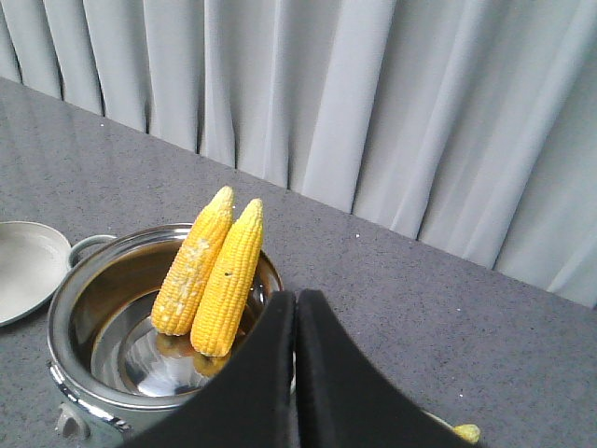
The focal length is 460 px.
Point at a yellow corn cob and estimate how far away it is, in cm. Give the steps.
Location: (183, 287)
Opposite edges: (165, 333), (222, 188)
Span in the image = sqrt((222 - 165)^2 + (333 - 188)^2) = 156 px
Actual span ≈ 17.7 cm
Distance from the camera = focal length * actual span / span in the image = 460 * 17.7 / 156 = 52.2 cm
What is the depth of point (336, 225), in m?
0.804
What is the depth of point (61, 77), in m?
1.019
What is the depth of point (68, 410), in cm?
41.3
